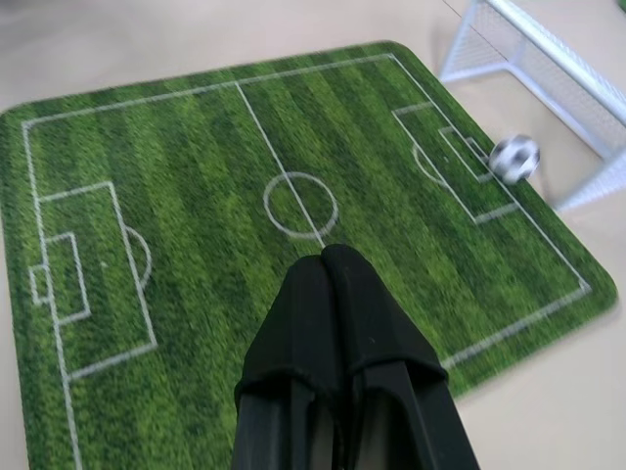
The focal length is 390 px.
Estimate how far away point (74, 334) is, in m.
0.135
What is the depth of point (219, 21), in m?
0.243
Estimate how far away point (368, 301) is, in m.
0.073
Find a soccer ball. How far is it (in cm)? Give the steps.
Position in the image: (514, 159)
Opposite edges: (499, 175), (531, 139)
Span in the image = √((531 - 499)² + (175 - 139)²) = 48 px
Physical span ≈ 2.2 cm
Distance = focal length × physical span / span in the image = 390 × 2.2 / 48 = 17.9 cm
